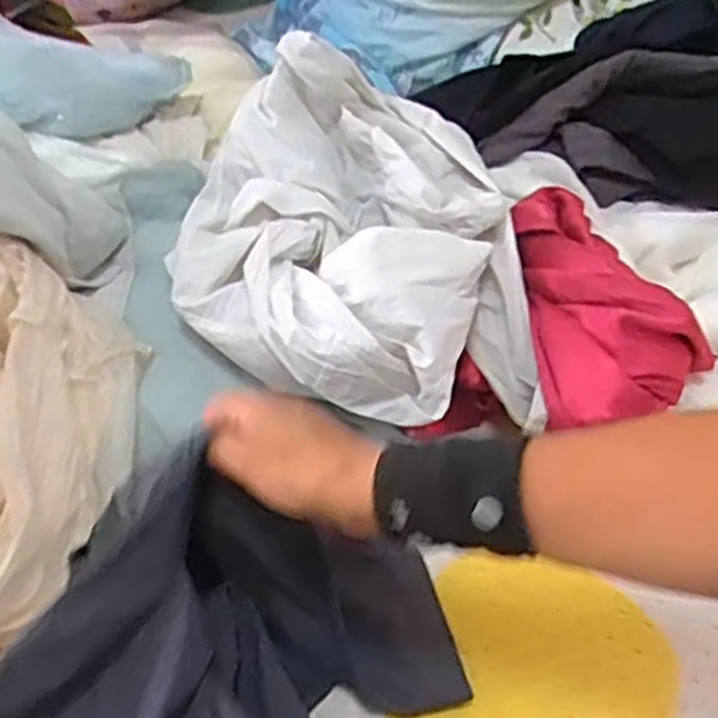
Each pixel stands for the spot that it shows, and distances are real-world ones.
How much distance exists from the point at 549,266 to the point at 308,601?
0.940ft

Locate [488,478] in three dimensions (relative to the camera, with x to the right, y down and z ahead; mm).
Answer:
(55, 51, 370)

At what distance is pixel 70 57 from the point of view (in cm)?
75.0

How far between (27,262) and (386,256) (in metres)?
0.23

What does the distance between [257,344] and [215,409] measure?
0.414 feet

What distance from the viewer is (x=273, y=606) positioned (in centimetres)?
48.4

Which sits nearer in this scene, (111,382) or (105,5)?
(111,382)

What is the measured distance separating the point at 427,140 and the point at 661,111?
0.709 ft

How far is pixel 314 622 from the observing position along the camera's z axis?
1.587 ft

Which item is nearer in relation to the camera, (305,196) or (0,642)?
(0,642)

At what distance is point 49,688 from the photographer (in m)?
0.40

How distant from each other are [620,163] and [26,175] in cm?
44.0

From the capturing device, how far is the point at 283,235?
0.58 metres

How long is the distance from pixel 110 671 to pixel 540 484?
22.4cm

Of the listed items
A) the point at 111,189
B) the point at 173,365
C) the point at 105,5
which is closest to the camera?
the point at 173,365

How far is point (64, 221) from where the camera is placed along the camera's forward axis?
62.1 cm

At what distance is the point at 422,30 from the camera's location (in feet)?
3.26

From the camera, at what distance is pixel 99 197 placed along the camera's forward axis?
67.8cm

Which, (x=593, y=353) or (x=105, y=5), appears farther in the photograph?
(x=105, y=5)

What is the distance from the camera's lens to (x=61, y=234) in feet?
2.04

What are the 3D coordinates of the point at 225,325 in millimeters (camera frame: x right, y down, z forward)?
(-87, -22, 576)

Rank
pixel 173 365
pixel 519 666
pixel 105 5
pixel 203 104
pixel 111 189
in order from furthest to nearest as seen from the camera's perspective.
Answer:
1. pixel 105 5
2. pixel 203 104
3. pixel 111 189
4. pixel 173 365
5. pixel 519 666

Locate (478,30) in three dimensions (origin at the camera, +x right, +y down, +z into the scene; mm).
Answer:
(133, -363, 974)
